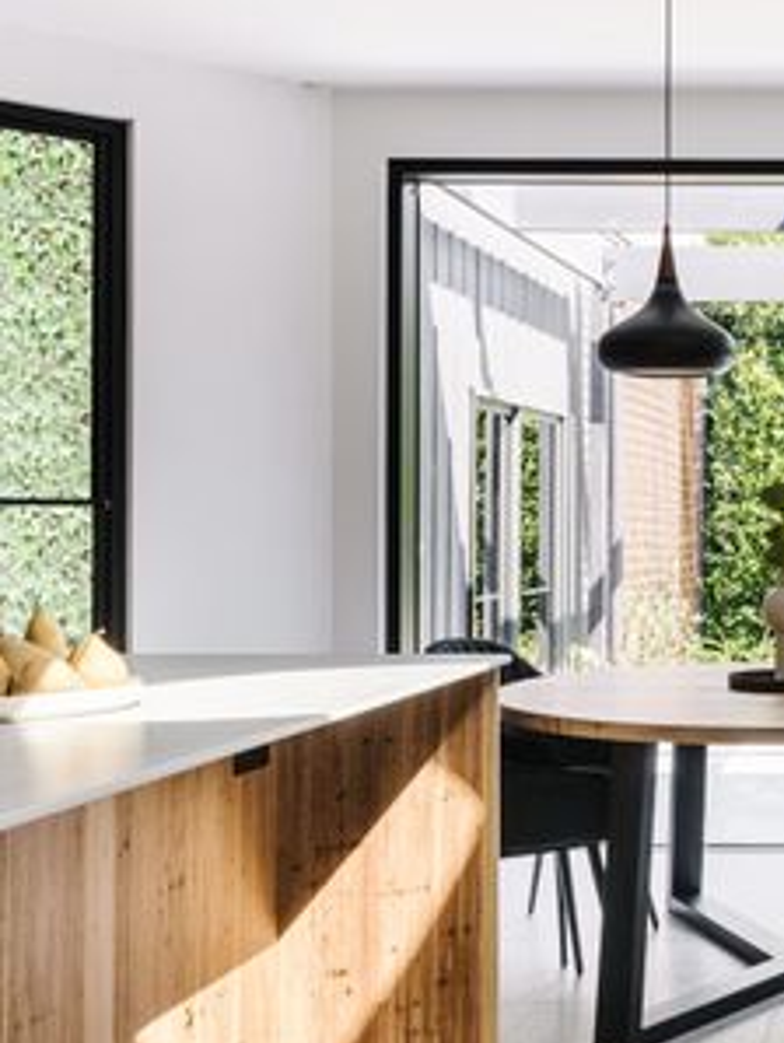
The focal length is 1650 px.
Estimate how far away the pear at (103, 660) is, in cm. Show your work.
Opposite edges: (69, 664), (128, 664)
True size ≈ 8.0 cm
Size in pixels = 128 - 69 = 59 px
Depth = focal length · true size / size in pixels = 1650 · 8.0 / 59 = 223.7 cm
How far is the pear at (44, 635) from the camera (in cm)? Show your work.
Opposite edges: (26, 625), (70, 647)
True size ≈ 6.9 cm
Size in pixels = √((70 - 26)² + (647 - 625)²) = 49 px
Depth = focal length · true size / size in pixels = 1650 · 6.9 / 49 = 232.3 cm
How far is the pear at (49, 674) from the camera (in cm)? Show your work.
Opposite edges: (12, 677), (79, 677)
True size ≈ 8.7 cm
Size in pixels = 79 - 12 = 67 px
Depth = focal length · true size / size in pixels = 1650 · 8.7 / 67 = 214.3 cm
